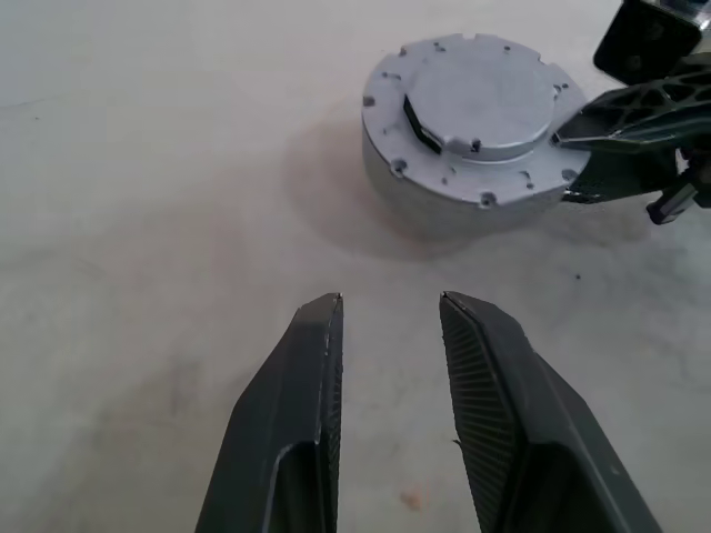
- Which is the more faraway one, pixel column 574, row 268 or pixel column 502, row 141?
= pixel column 574, row 268
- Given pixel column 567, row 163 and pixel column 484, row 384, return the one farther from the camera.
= pixel column 567, row 163
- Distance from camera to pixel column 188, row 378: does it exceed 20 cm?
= no
